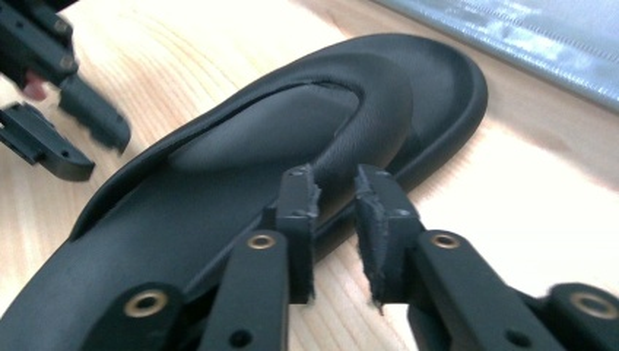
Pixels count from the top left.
The depth of the spot at pixel <82, 92> is 6.3 inches.
The depth of the spot at pixel <323, 98> is 7.0 inches.
The depth of the spot at pixel <307, 32> is 9.7 inches.
The depth of the spot at pixel <121, 225> is 6.3 inches.
The depth of the spot at pixel <362, 275> is 5.8 inches.
